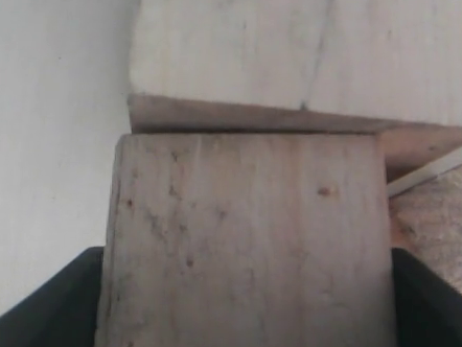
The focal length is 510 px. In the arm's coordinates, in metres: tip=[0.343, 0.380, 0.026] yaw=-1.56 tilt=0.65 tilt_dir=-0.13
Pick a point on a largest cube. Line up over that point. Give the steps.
Largest cube: pixel (315, 17)
Going straight down, the gripper lands at: (250, 286)
Gap right in the image ~ 0.010 m
Gap up in the image ~ 0.055 m
Image right, in the arm's axes = (cos(yaw), sin(yaw)) = (cos(-1.56), sin(-1.56)) = (0.011, -1.000)
Image up, in the arm's axes = (-sin(yaw), cos(yaw)) = (1.000, 0.011)
Move = gap right * image right + gap up * image up = 0.010 * (0.011, -1.000) + 0.055 * (1.000, 0.011) = (0.055, -0.009) m
Goal = tip + move = (0.343, 0.380) + (0.055, -0.009) = (0.398, 0.371) m
Distance to move = sqrt(0.055**2 + (-0.009)**2) = 0.056 m
Lined up already (within 0.02 m)? 0.056 >= 0.02, so no
